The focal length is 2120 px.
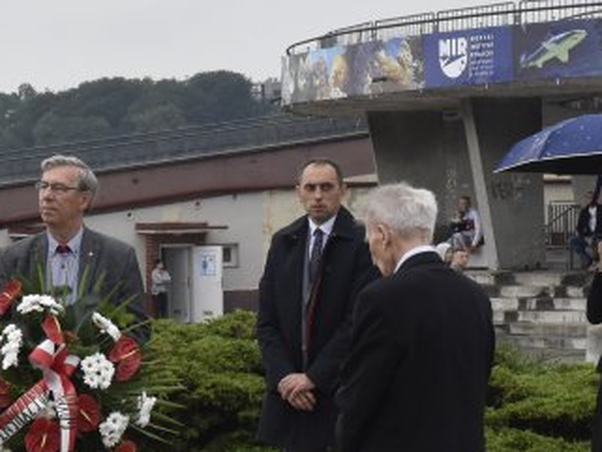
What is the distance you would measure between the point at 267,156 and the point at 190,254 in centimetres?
915

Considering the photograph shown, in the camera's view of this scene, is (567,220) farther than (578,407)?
Yes

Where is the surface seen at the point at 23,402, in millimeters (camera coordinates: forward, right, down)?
(8576, -1130, 717)

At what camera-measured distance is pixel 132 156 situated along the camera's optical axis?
58.0 meters

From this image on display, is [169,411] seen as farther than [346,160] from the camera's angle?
No

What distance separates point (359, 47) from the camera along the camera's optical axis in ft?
164

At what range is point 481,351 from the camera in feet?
21.5

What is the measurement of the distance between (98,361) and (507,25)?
127 feet

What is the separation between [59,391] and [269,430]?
3.68 feet

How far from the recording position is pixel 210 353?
40.6 feet

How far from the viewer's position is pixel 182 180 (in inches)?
2264

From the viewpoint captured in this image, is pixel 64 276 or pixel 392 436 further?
pixel 64 276

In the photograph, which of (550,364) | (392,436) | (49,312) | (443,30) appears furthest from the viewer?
(443,30)

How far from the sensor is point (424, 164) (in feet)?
182

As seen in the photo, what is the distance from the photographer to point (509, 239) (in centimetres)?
5230

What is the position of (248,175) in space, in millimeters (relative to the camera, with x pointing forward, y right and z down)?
(58447, -1449, -1394)

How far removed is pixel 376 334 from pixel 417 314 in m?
0.14

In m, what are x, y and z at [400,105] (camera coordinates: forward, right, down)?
(52.80, 2.47, -2.98)

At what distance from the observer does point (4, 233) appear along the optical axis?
49101 millimetres

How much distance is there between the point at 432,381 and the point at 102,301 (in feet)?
9.24

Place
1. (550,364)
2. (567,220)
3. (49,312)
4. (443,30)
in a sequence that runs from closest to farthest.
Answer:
(49,312), (550,364), (443,30), (567,220)

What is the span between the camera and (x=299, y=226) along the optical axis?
956 cm

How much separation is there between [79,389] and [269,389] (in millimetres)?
972
